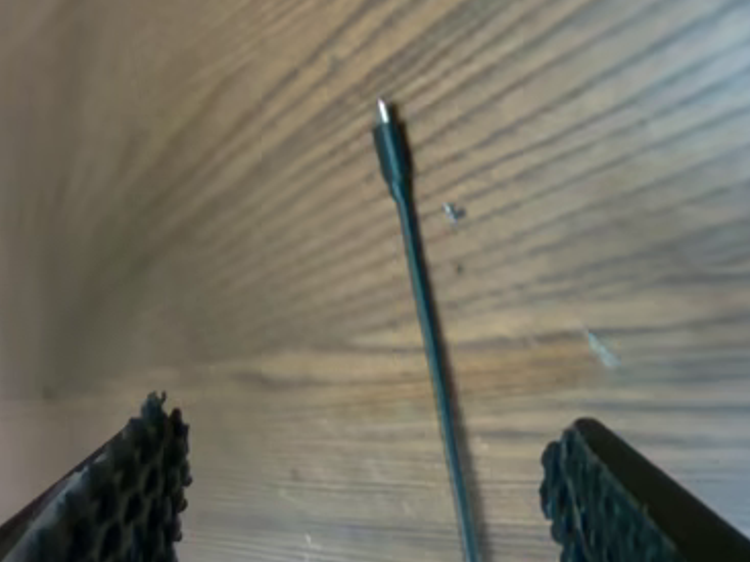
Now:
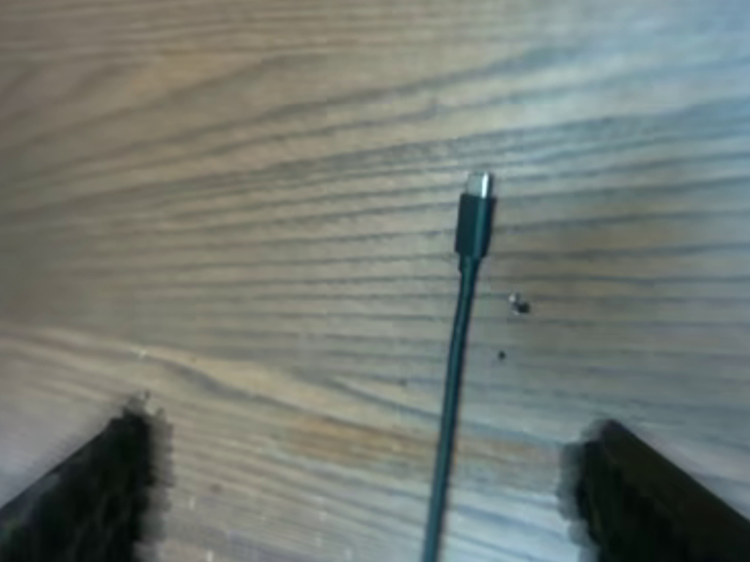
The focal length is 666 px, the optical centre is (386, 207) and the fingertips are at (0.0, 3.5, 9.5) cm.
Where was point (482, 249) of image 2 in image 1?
[404, 173]
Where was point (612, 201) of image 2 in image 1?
[493, 77]
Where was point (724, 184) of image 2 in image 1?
[579, 14]
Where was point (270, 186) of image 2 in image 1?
[253, 189]
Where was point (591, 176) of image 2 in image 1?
[469, 62]
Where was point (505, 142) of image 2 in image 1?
[394, 66]
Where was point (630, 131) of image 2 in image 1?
[484, 5]
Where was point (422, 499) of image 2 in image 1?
[440, 438]
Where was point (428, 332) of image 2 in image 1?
[398, 268]
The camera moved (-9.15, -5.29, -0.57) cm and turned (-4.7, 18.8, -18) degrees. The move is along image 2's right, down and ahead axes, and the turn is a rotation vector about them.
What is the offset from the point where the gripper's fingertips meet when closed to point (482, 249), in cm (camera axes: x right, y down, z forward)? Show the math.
Match in image 1: (404, 173)
Lens distortion: small
Without the rotation = (404, 173) rotated by (4.7, -18.8, 18) degrees = (202, 88)
Disparity in x = 202 - 482 = -280 px
Pixels from centre = 202 - 386 = -184 px
Depth = (focal length * move right - pixels from centre * move ahead) / disparity = (666 * (-9.15) - (-184) * (-0.57)) / (-280) = (-6093.9 - 104.88) / (-280) = -6198.78 / (-280) = 22.1 cm
Right of the camera = (x - centre x) * depth / focal length = (482 - 386) * 22.1 / 666 = 3.2 cm
Down from the camera = (y - centre y) * depth / focal length = (249 - 207) * 22.1 / 666 = 1.4 cm
Offset = (right, down, depth) - fingertips = (3.2, 1.4, 22.1) - (0.0, 3.5, 9.5) = (3.2, -2.1, 12.6) cm
Is that point where the fingertips would close? no
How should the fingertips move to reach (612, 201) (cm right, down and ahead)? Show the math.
Match in image 1: (493, 77)
Lens distortion: small
Without the rotation = (493, 77) rotated by (4.7, -18.8, 18) degrees = (320, 27)
Disparity in x = 320 - 612 = -292 px
Pixels from centre = 320 - 386 = -66 px
Depth = (focal length * move right - pixels from centre * move ahead) / disparity = (666 * (-9.15) - (-66) * (-0.57)) / (-292) = (-6093.9 - 37.62) / (-292) = -6131.52 / (-292) = 21.0 cm
Right of the camera = (x - centre x) * depth / focal length = (612 - 386) * 21.0 / 666 = 7.1 cm
Down from the camera = (y - centre y) * depth / focal length = (201 - 207) * 21.0 / 666 = -0.2 cm
Offset = (right, down, depth) - fingertips = (7.1, -0.2, 21.0) - (0.0, 3.5, 9.5) = (7.1, -3.7, 11.5) cm
Is that point where the fingertips would close? no
